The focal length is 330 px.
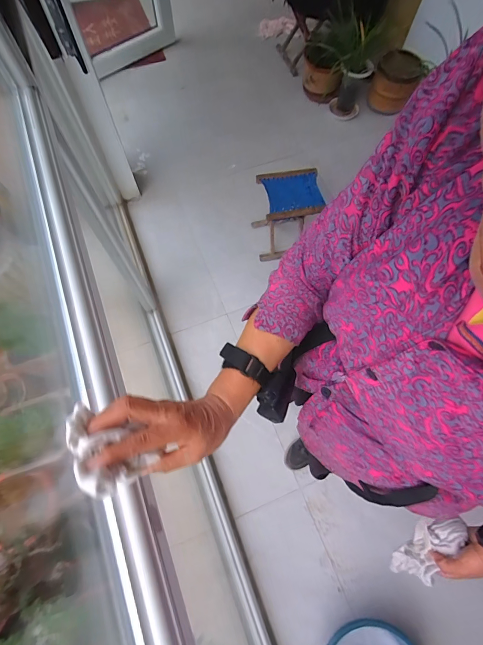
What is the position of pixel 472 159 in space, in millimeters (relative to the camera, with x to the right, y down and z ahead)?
(155, -109, 220)

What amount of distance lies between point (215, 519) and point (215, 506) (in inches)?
1.82

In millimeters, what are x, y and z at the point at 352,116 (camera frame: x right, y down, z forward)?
(736, -1359, 2165)

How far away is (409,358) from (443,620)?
5.664 ft

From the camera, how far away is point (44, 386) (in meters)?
1.456

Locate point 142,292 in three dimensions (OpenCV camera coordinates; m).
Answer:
(-0.462, -0.138, 1.526)

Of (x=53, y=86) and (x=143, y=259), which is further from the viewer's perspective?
(x=143, y=259)

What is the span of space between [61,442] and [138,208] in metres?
1.213

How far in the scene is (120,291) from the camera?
4.828ft

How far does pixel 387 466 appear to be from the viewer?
1.374 feet

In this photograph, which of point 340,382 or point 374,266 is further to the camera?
point 340,382

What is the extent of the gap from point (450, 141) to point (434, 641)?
6.104ft

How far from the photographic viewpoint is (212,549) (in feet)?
4.138

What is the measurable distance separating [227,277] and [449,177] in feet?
4.899

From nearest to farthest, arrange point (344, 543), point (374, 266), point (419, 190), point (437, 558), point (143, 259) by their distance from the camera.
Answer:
point (419, 190)
point (374, 266)
point (437, 558)
point (344, 543)
point (143, 259)

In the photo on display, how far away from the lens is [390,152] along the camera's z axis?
278 mm

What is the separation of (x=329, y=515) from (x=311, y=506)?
74 mm

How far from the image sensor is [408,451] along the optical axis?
13.11 inches

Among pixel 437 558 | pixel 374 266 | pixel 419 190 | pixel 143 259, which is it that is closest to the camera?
pixel 419 190

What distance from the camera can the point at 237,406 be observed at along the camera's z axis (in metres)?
0.395

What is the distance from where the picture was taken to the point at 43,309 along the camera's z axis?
1.478 metres

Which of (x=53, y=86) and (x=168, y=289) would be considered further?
(x=168, y=289)

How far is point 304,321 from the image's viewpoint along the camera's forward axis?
421mm
